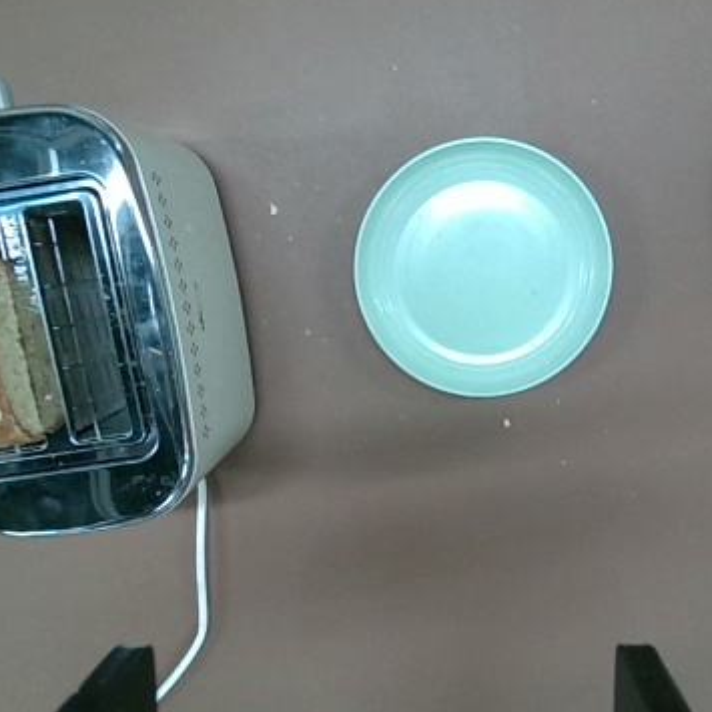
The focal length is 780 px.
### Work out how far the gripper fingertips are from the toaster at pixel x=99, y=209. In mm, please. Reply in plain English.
Straight-line range from the fingertips to the toaster at pixel x=99, y=209: 359 millimeters.

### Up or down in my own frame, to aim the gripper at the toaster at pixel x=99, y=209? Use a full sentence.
In the gripper's own frame, pointing straight at the toaster at pixel x=99, y=209 requires the gripper to move up.

